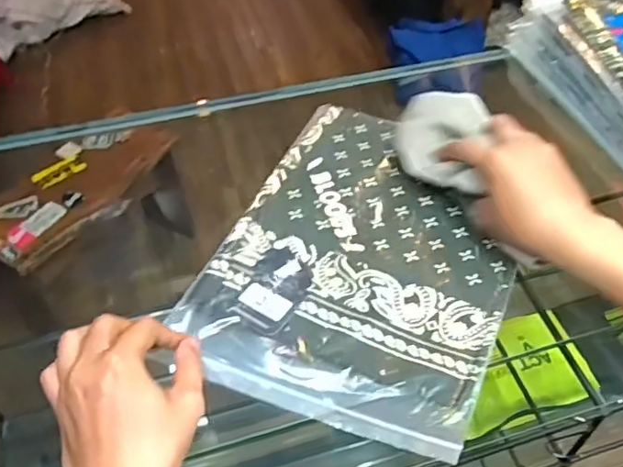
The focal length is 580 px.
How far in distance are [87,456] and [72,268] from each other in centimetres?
163.7

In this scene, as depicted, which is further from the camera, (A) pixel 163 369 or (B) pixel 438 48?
(B) pixel 438 48

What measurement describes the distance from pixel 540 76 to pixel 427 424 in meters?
0.464

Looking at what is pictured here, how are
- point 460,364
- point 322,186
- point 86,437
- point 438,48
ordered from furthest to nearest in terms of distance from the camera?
point 438,48
point 322,186
point 460,364
point 86,437

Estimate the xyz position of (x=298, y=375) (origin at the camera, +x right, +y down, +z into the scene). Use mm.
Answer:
(-9, 109, 431)

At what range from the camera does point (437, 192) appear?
557 mm

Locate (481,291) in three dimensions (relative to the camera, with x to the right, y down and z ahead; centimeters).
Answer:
(14.4, 5.1, 47.8)

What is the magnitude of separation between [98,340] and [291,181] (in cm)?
24.8

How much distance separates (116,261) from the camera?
6.544 ft

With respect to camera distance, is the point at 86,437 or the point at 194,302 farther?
the point at 194,302

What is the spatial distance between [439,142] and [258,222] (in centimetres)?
18.5

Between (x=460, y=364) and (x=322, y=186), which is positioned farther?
(x=322, y=186)

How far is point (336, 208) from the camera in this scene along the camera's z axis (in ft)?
1.804

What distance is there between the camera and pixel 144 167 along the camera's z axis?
1627 mm

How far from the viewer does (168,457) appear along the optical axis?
363 millimetres

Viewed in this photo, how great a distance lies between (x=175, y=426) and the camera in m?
0.374

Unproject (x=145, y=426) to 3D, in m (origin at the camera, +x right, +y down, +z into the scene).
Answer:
(-0.103, 0.122, 0.363)

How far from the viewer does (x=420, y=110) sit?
562 mm

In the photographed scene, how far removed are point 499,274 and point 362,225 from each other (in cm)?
13.0

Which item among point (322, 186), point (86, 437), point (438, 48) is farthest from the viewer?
point (438, 48)

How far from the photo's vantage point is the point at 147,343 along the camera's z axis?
1.332 feet

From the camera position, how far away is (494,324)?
1.466ft

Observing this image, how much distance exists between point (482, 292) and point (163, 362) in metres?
0.263
